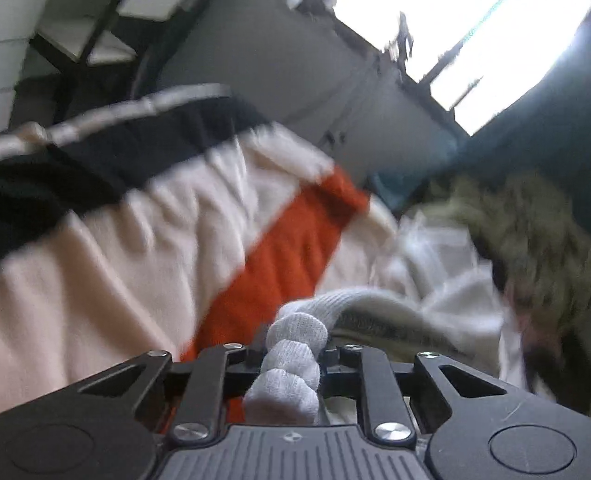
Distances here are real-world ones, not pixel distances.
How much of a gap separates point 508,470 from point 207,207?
29.5 cm

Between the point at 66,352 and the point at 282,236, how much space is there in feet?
0.80

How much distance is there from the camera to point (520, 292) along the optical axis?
3.934 feet

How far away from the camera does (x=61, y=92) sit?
1226mm

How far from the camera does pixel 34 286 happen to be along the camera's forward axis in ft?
0.50

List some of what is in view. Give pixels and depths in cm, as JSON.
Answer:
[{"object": "striped blanket", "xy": [104, 250], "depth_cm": 20.7}]

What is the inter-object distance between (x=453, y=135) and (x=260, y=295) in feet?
5.08

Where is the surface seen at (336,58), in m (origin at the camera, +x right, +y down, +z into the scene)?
(0.189, -0.847, 1.446)

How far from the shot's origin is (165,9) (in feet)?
3.16

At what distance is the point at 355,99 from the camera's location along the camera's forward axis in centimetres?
149.5

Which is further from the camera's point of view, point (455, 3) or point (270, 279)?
point (455, 3)

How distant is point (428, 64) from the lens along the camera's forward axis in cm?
148.7

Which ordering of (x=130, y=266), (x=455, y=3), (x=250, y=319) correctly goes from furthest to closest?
(x=455, y=3)
(x=250, y=319)
(x=130, y=266)

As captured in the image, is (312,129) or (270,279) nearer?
(270,279)

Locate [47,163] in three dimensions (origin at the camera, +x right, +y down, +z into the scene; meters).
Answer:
(-0.174, -0.054, 0.192)

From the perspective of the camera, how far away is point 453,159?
1.43m

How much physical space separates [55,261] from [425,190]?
1.50 meters

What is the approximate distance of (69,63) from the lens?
82.6 centimetres
